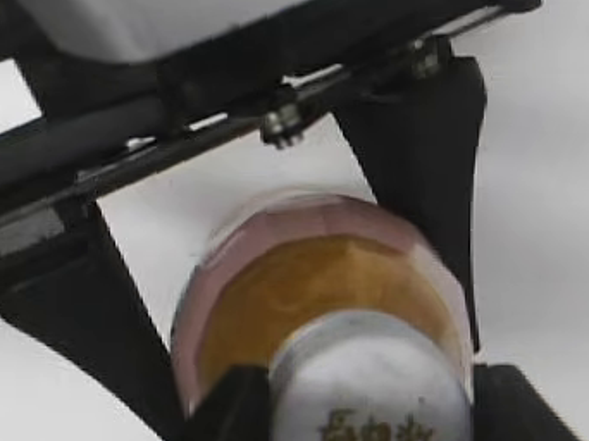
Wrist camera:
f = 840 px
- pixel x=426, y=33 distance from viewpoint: 7.1 inches
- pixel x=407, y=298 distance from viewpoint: 5.9 inches
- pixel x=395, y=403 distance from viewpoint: 4.3 inches
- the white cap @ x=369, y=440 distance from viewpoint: 4.3 inches
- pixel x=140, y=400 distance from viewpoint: 6.9 inches
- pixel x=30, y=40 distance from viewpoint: 6.0 inches
